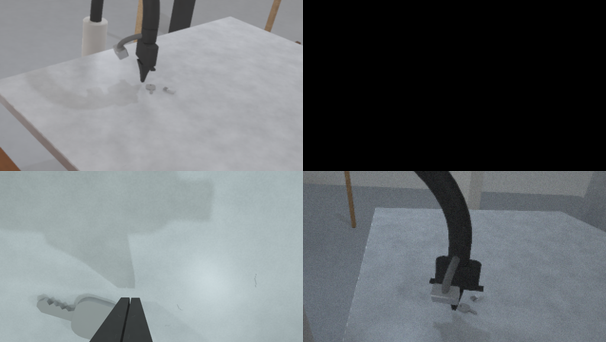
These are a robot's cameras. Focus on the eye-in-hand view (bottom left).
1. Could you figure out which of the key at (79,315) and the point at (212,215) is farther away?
The farther one is the key at (79,315).
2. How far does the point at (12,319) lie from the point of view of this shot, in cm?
It's about 11.8 cm away.
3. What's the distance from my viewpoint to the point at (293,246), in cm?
I'd say 9.4 cm.
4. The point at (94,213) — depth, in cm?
It's roughly 8.9 cm from the lens.
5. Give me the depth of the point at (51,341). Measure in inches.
Maybe 4.9 in.
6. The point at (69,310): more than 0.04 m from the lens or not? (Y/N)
Y
